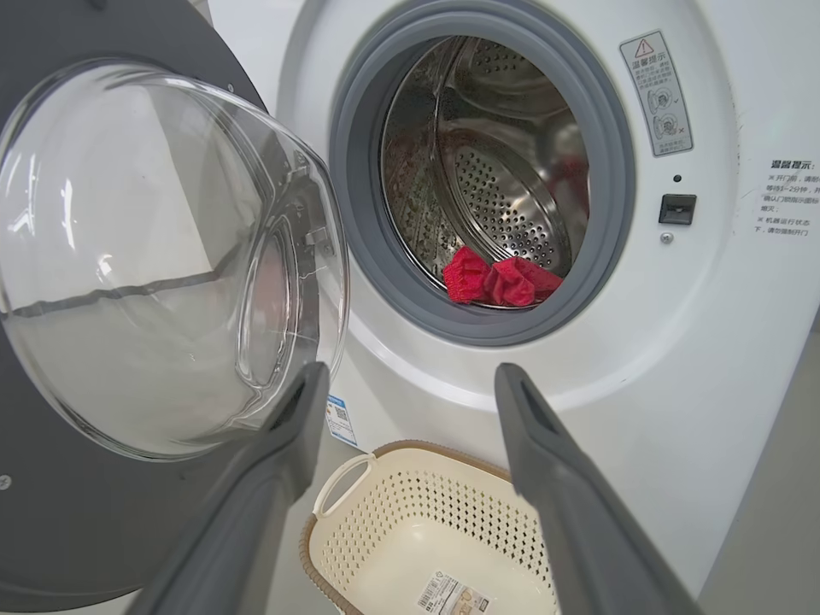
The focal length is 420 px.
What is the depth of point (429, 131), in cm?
76.6
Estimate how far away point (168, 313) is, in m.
0.252
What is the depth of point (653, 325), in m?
0.357
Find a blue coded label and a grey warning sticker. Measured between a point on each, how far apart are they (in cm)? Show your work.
Blue coded label: at (340, 419), depth ≈ 75.3 cm
Grey warning sticker: at (655, 91), depth ≈ 28.3 cm
Gap across the image ≈ 42.1 cm
Depth gap = 75.3 - 28.3 = 47.0 cm
Total distance = √(gap across the image² + depth gap²) = √(42.1² + 47.0²) = 63.1 cm
